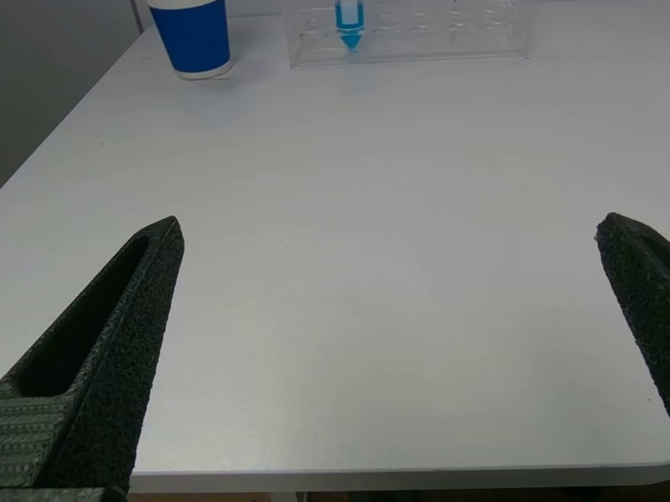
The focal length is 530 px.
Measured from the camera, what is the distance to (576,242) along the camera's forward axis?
0.307 meters

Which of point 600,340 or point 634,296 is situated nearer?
point 634,296

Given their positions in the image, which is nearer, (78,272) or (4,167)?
(78,272)

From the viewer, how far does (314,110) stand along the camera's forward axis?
0.459 metres

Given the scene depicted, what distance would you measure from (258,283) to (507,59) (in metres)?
0.370

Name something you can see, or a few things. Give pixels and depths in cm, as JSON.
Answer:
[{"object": "blue tube", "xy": [349, 15], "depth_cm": 51.0}]

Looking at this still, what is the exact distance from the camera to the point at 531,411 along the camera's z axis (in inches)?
9.02

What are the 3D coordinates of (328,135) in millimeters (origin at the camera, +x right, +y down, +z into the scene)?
(-5, -93, 424)

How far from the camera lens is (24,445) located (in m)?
0.068

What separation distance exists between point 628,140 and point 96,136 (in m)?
0.429

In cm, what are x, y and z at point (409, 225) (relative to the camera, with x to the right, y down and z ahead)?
(4.8, -1.6, 33.1)

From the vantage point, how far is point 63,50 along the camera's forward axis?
799 mm

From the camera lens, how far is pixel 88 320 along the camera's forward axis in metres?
0.091

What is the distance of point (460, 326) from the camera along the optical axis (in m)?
0.269

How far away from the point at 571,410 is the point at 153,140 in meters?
0.367

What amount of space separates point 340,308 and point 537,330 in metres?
0.102

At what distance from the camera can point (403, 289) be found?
0.953 ft

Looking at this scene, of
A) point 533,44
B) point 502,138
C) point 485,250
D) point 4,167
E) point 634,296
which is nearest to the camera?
point 634,296
